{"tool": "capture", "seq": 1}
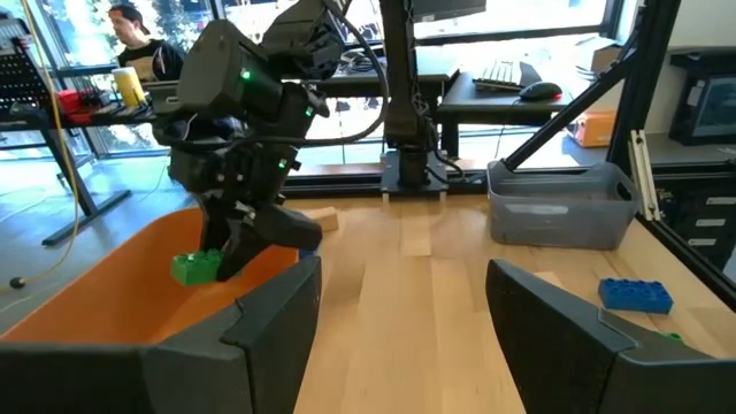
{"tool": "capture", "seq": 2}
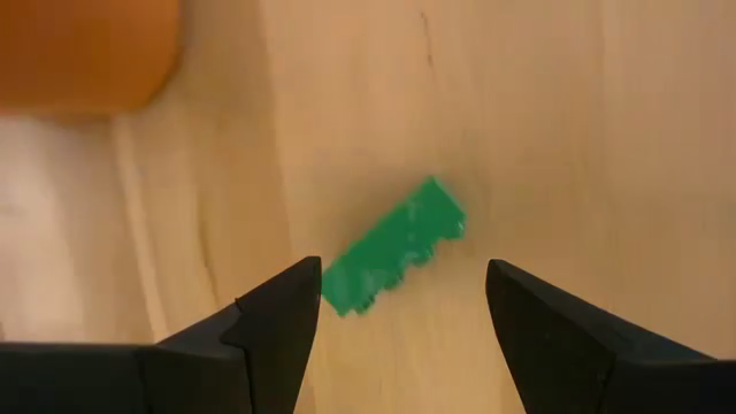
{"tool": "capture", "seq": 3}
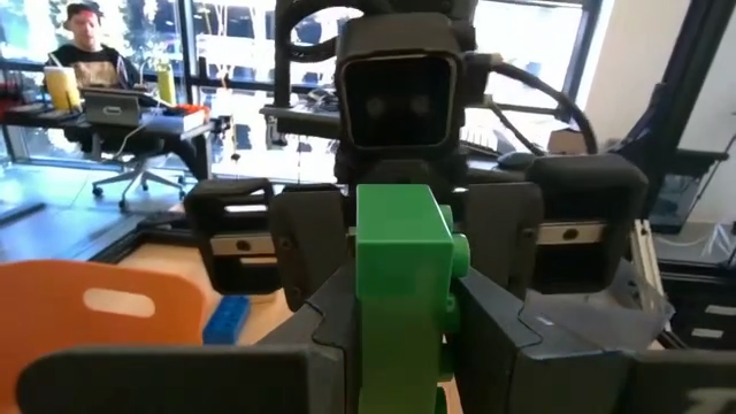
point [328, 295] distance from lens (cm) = 7.9
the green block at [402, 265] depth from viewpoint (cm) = 7.8
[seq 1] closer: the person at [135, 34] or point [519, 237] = point [519, 237]
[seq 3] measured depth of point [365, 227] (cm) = 8.2
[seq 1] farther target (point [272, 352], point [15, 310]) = point [15, 310]
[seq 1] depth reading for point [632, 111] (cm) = 59.2
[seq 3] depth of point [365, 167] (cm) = 17.1
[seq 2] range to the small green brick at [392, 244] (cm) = 15.9
